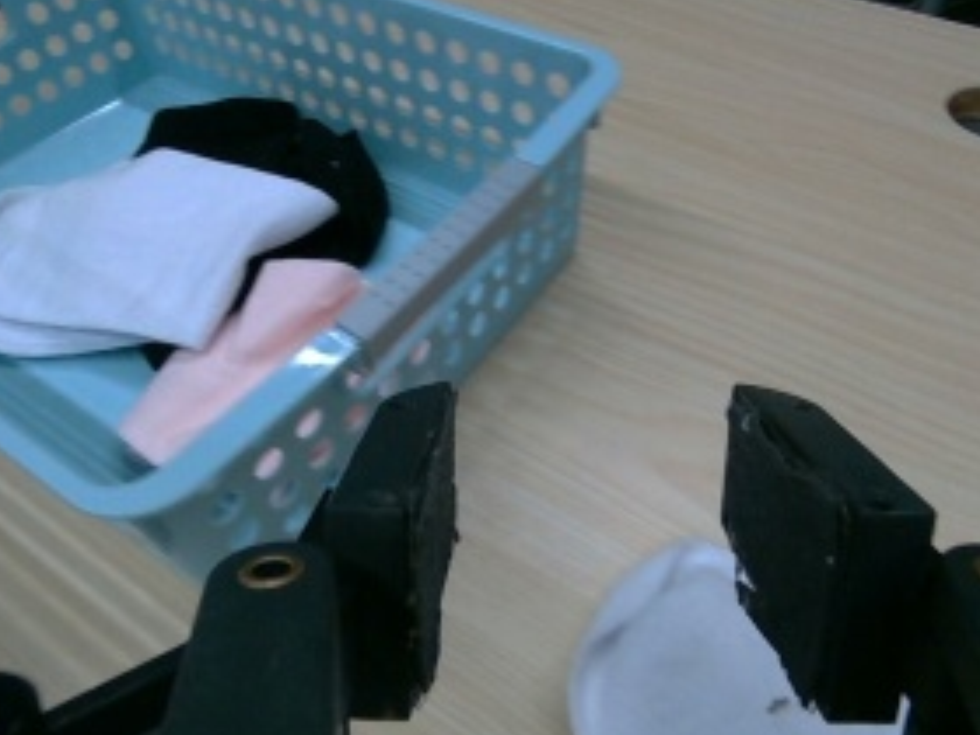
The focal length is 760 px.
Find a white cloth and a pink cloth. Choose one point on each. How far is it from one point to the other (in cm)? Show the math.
White cloth: at (106, 257), depth ≈ 27.5 cm
Pink cloth: at (306, 288), depth ≈ 26.5 cm
Difference in the image plane ≈ 7.7 cm
Depth difference = 27.5 − 26.5 = 1.0 cm
Distance = √(difference in the image plane² + depth difference²) = √(7.7² + 1.0²) = 7.8 cm
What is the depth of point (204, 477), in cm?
15.8
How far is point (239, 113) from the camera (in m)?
0.346
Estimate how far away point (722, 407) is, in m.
0.269
